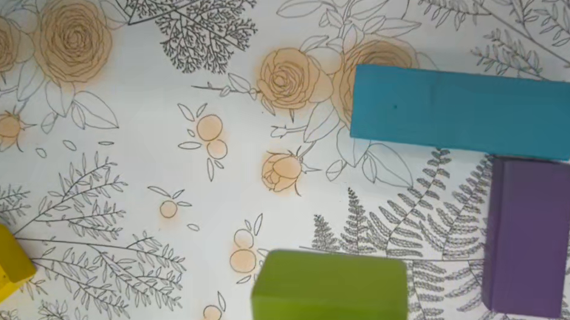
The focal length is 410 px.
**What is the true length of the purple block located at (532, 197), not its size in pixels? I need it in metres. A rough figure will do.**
0.06 metres end to end.

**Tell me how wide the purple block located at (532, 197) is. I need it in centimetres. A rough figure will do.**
I'd say 3 centimetres.

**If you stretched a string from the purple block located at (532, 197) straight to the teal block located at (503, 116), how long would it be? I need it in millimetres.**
They're about 33 millimetres apart.

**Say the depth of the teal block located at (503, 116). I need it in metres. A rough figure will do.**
The depth is 0.16 metres.

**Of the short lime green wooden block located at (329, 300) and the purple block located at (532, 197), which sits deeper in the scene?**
That would be the purple block.

